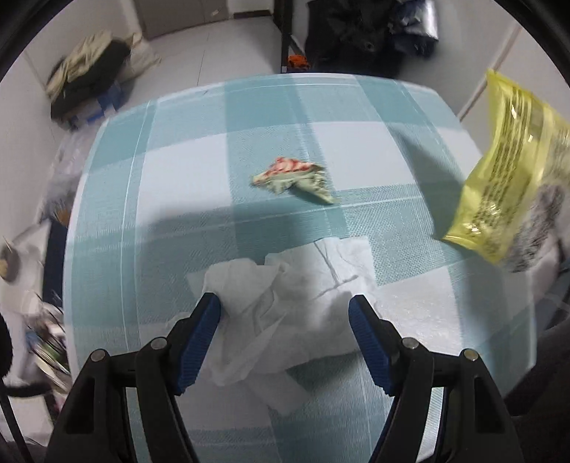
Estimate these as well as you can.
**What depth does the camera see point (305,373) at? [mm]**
106mm

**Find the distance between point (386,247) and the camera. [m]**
0.135m

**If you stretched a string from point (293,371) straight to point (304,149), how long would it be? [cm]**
14.7cm

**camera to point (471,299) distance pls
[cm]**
12.2cm

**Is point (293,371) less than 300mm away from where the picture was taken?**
Yep

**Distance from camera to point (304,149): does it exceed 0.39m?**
Nope

